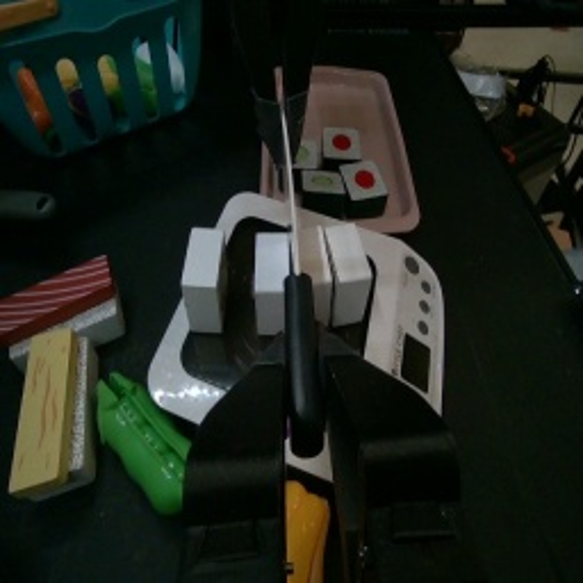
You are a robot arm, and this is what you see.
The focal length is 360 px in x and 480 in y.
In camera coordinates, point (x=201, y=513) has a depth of 70 mm.
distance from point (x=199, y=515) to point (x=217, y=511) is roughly 4 mm
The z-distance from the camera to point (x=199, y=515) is 70 mm.
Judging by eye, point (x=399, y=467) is 71 mm from the camera.
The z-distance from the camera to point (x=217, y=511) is 70 mm.
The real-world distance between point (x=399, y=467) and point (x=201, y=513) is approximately 40 mm.
